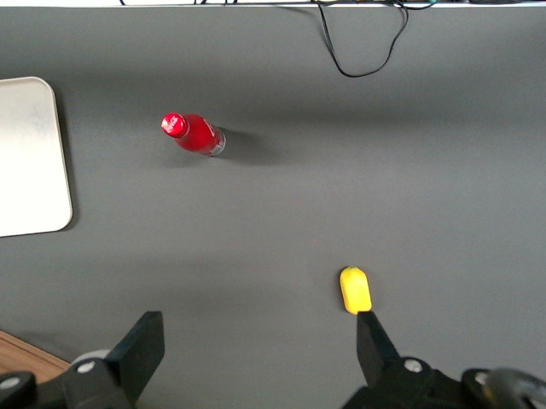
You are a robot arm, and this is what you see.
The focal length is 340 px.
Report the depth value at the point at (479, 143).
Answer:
~60.0 centimeters
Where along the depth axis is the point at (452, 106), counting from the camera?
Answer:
~59.3 centimeters
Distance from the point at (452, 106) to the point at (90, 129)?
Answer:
~63.6 centimeters
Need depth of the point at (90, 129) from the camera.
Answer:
~60.0 centimeters
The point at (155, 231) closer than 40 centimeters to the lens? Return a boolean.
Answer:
false
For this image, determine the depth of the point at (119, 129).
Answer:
~60.0 centimeters
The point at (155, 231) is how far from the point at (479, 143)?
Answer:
~59.6 centimeters
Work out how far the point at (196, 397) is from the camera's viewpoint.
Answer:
~65.0 centimeters
